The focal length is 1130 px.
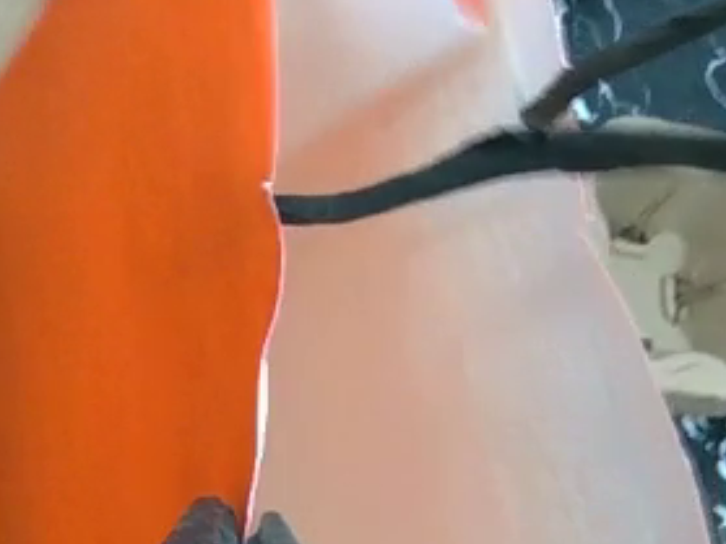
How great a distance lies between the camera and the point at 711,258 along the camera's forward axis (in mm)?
470

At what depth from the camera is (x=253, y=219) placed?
0.547ft

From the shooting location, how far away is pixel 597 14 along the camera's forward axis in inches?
20.82

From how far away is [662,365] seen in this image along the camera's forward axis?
0.413 m

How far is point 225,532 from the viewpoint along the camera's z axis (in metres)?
0.127

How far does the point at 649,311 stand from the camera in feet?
1.544

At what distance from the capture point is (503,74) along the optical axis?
21.6 centimetres

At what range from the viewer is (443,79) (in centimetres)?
21.5
